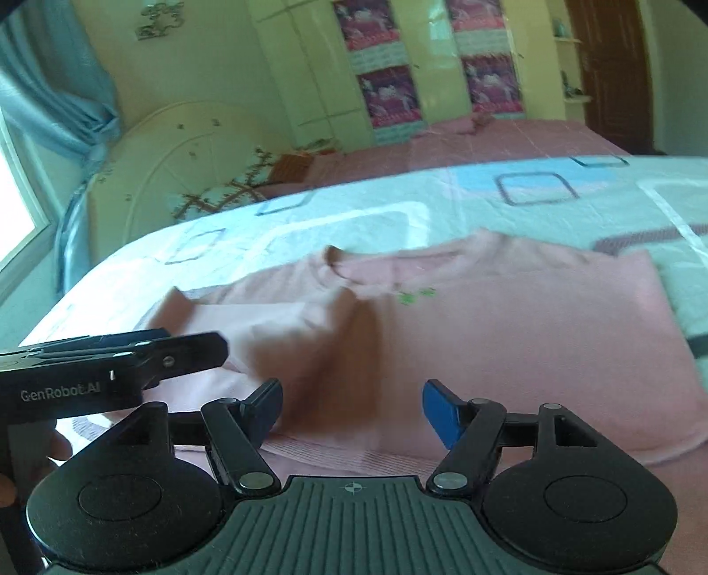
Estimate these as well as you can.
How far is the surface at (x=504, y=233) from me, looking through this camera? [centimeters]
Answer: Roughly 31.4 centimeters.
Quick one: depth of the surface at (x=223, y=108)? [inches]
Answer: Maybe 58.8 inches.
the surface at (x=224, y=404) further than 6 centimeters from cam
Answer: Yes
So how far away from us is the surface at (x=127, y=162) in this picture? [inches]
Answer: It's roughly 38.3 inches from the lens.
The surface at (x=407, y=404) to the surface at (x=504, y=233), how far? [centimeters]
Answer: The distance is about 21.8 centimeters.
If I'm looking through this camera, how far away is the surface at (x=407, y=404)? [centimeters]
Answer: The surface at (x=407, y=404) sits about 19.9 centimeters away.
